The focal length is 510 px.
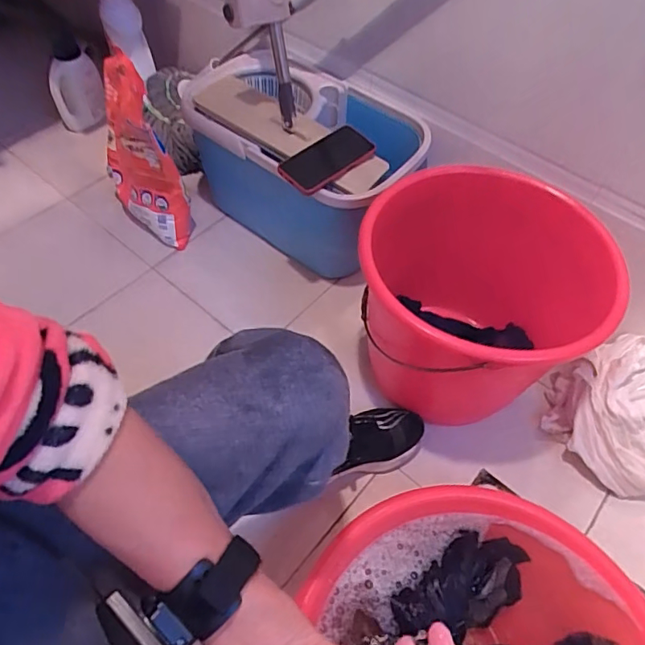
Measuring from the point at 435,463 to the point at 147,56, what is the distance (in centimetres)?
116.2

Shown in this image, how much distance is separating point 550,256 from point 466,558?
488 millimetres

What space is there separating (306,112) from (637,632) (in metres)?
0.97

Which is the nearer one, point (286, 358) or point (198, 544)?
point (198, 544)

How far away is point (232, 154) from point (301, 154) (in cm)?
14.7

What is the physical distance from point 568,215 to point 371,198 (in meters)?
0.30

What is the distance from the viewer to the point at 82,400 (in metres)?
0.28

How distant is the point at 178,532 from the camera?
30.6cm

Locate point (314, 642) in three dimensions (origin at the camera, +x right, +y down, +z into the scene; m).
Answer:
(-0.005, 0.198, 0.316)

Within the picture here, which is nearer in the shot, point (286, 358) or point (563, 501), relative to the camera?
point (286, 358)

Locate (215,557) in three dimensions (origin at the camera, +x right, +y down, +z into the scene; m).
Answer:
(-0.066, 0.144, 0.313)

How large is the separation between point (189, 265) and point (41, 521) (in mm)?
780

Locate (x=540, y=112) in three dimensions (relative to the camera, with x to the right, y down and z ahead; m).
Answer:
(0.377, -0.363, 0.886)

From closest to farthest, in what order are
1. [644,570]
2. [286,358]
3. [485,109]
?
[286,358], [644,570], [485,109]

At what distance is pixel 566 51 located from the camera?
0.81m

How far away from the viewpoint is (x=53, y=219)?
1.19 m

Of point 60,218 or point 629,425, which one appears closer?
point 629,425

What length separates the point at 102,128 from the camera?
4.165 feet

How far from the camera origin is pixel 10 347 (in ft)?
0.85

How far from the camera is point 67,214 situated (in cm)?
117.0

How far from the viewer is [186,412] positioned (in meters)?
0.36

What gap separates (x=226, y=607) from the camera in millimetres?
296

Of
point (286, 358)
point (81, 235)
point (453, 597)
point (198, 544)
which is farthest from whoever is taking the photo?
point (81, 235)
